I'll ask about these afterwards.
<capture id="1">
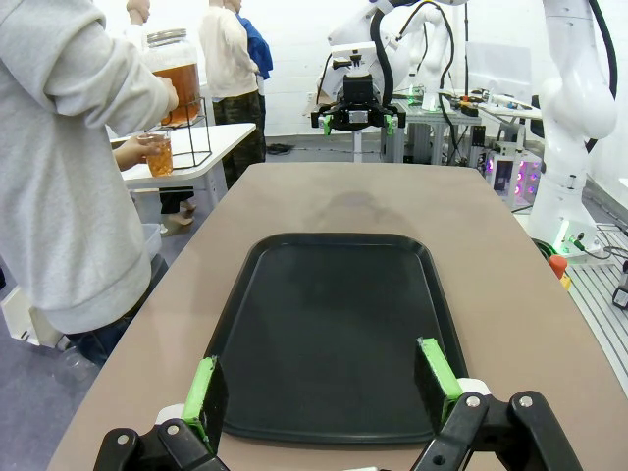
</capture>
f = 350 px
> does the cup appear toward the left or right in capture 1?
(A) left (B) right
A
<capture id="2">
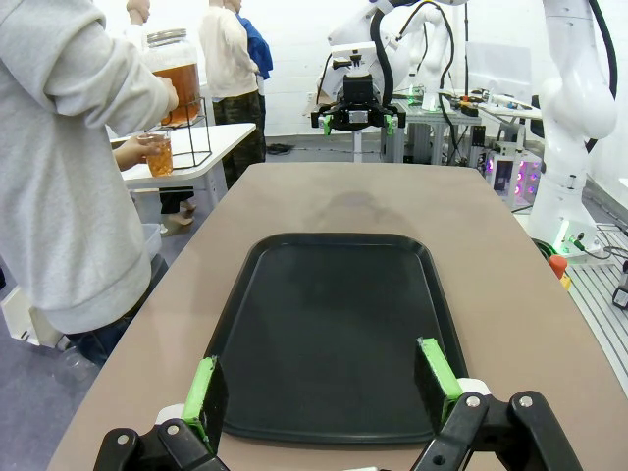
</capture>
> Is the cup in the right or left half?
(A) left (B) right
A
